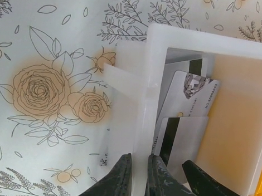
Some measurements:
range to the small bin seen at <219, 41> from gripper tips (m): 0.082
